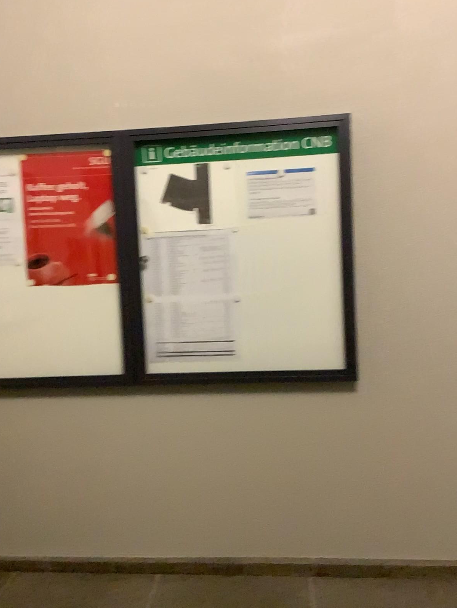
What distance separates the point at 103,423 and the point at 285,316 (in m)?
0.96

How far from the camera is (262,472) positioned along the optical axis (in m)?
2.77

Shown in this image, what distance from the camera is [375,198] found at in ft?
8.53

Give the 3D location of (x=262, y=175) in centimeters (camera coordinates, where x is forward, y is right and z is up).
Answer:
(262, 15, 55)

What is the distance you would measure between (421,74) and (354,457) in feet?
5.43

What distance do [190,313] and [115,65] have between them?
113cm

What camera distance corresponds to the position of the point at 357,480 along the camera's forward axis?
2744 millimetres

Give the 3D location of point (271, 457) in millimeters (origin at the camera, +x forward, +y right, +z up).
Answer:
(2761, 189, -682)

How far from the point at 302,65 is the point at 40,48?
115 cm

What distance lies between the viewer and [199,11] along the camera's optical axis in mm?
2553

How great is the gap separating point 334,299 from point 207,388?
2.24 ft

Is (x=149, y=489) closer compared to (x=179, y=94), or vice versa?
(x=179, y=94)

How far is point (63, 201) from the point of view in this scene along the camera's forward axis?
8.82 feet

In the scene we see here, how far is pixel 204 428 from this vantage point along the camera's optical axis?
2.77 meters

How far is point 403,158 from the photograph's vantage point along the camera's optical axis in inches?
101

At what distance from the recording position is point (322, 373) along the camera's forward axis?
2665 millimetres

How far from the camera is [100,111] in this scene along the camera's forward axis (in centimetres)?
264

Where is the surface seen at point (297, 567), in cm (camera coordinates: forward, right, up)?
(277, 30, -116)

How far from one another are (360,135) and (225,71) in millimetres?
637

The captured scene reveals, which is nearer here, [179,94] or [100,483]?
[179,94]
